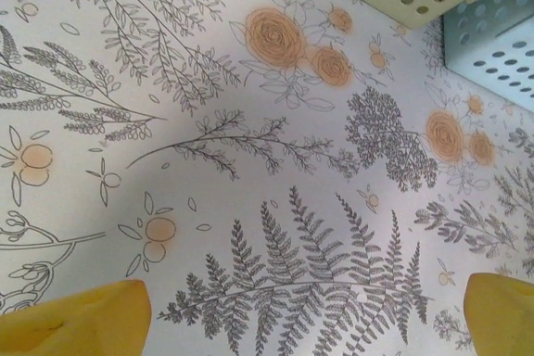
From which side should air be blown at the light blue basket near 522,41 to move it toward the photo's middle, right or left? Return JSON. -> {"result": "right"}
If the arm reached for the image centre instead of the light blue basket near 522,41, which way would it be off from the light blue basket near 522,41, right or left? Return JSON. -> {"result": "left"}
